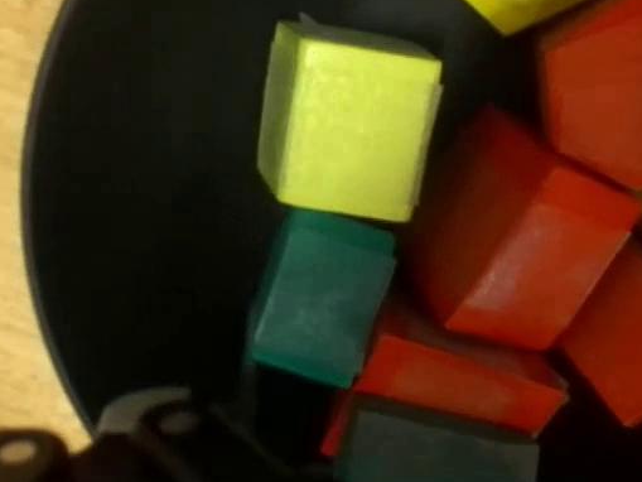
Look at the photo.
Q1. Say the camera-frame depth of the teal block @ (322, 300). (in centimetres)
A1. 19.0 cm

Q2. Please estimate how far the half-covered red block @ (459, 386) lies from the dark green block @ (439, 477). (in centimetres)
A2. 1.9 cm

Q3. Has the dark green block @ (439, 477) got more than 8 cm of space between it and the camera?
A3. yes

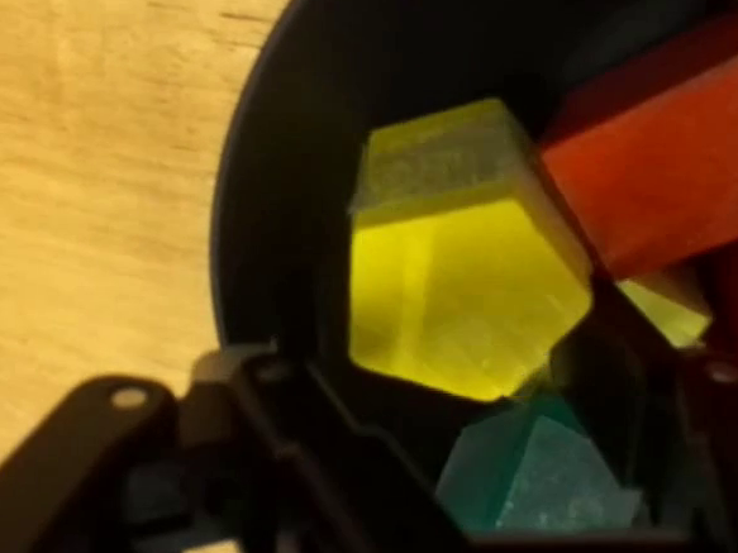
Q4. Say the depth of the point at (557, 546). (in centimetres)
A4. 9.8 cm

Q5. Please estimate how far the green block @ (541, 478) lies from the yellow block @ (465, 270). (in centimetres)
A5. 4.5 cm

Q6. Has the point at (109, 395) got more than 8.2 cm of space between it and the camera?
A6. yes

